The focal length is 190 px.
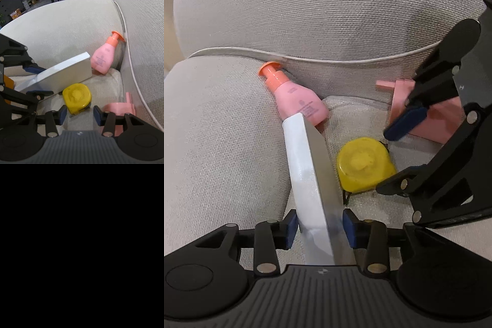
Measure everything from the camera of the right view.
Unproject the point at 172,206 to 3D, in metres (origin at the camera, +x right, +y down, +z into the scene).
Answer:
(-0.164, 0.044, 0.147)

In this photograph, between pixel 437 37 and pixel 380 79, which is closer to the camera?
pixel 437 37

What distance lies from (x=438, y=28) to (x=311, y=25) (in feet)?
0.383

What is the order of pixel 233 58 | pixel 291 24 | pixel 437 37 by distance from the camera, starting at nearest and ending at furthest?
pixel 437 37, pixel 291 24, pixel 233 58

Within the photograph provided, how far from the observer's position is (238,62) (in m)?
0.187

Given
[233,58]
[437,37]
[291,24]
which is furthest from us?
[233,58]

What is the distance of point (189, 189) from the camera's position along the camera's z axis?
0.507 feet

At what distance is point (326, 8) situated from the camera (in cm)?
12.8

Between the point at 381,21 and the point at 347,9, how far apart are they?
0.031 meters

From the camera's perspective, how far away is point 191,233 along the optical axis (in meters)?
0.148

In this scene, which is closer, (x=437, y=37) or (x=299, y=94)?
(x=437, y=37)

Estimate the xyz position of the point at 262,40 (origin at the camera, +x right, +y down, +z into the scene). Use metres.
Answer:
(-0.074, -0.143, 0.178)

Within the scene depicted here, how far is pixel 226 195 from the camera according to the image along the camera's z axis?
167mm

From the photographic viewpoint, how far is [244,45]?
18.9 cm

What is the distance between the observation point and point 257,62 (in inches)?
7.60

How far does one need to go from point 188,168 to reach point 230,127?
0.063m

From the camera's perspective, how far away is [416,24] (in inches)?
4.49

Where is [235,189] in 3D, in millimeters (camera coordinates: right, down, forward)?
(-90, 25, 171)

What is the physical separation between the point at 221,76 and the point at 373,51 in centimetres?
16.9

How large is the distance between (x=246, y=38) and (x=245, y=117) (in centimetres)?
10.6

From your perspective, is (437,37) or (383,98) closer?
(437,37)

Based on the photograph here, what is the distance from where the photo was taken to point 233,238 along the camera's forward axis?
0.076 meters

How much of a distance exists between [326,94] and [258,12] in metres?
0.130
